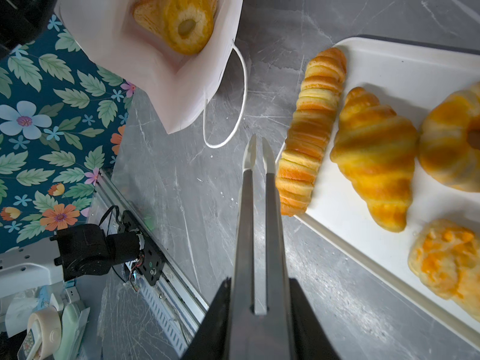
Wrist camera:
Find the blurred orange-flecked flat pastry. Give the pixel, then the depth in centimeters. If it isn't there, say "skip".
[471, 271], 15.7 cm
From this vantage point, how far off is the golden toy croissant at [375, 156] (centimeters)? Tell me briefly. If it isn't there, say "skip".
The distance from the camera to the golden toy croissant at [375, 156] is 19.4 cm.
